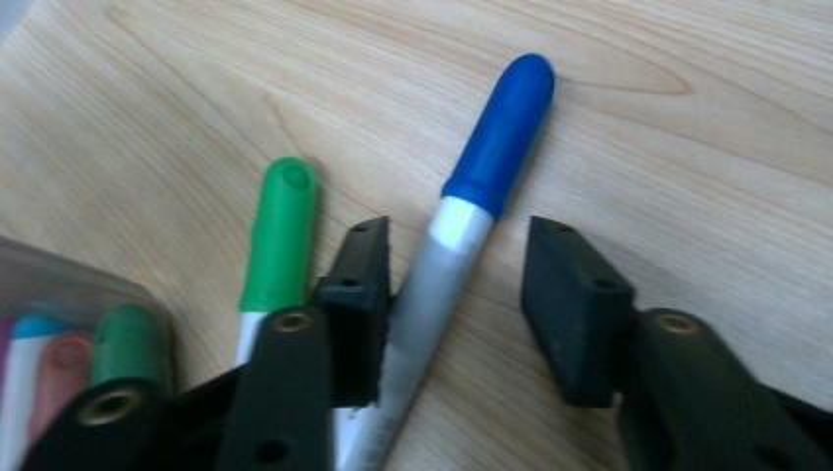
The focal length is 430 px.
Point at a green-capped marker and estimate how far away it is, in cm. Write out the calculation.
Position in the image: (276, 230)
Edge pixels: (249, 258), (308, 266)
Size in pixels = sqrt((308 - 249)^2 + (266 - 258)^2) = 60 px
Physical size ≈ 1.6 cm
Distance from the camera = focal length * physical size / size in pixels = 430 * 1.6 / 60 = 11.5 cm
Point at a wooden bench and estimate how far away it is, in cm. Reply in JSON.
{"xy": [690, 148], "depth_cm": 11.0}
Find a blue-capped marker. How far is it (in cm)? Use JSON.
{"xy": [472, 209], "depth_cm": 10.9}
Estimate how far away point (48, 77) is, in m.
0.197
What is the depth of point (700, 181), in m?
0.107
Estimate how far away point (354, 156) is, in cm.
13.8
